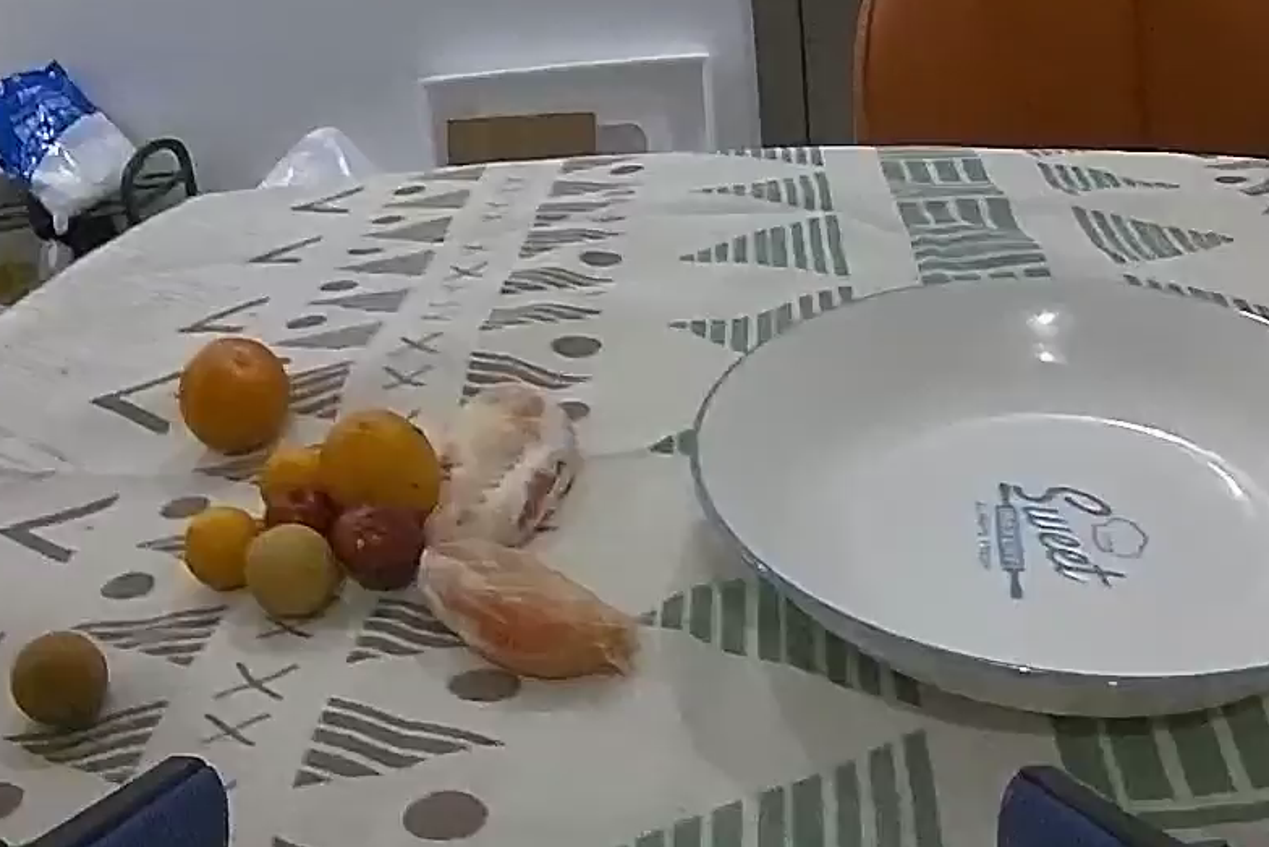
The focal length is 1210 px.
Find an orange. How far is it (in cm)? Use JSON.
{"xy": [235, 402], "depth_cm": 41.5}
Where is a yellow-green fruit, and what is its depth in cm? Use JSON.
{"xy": [55, 681], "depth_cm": 29.7}
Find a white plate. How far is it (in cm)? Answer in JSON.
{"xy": [1054, 497], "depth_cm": 33.6}
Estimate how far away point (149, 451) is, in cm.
43.8
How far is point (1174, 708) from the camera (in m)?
0.238
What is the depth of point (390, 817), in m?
0.265
